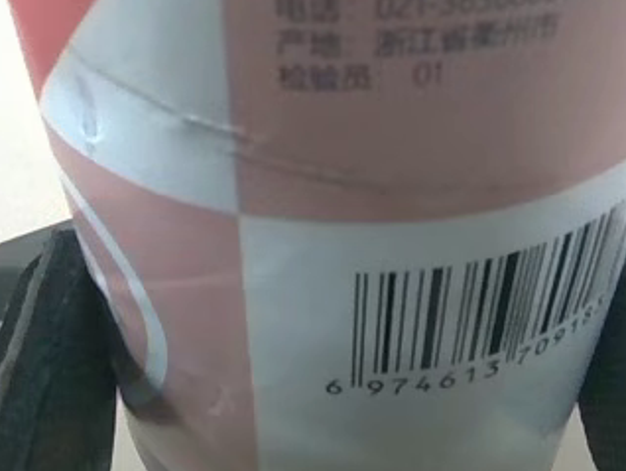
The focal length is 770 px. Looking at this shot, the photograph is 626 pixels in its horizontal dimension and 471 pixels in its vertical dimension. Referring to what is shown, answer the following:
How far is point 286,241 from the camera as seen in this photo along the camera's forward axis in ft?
0.182

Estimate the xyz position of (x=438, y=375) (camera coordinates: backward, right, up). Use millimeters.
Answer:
(-64, 10, -11)

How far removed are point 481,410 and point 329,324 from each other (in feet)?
0.058

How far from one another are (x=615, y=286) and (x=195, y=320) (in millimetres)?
39

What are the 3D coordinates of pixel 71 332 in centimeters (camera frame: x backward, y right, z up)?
(-7.0, -2.2, -0.9)

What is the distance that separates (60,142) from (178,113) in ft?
0.046

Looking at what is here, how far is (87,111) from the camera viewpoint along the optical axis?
0.184 ft

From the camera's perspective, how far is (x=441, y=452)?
0.231ft

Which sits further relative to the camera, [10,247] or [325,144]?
[10,247]

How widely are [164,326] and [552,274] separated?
0.031 meters

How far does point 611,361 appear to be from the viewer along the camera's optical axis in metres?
0.082

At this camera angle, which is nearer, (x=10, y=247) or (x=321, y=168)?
(x=321, y=168)

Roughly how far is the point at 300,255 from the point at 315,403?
0.050 feet

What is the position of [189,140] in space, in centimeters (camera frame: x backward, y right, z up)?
(-5.3, -0.9, 0.7)

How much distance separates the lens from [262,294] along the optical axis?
59 mm

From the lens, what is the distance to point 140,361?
7.1 cm

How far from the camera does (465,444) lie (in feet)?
0.232

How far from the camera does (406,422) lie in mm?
67

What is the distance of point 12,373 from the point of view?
6.1 cm

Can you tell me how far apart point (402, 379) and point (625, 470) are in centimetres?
3.0
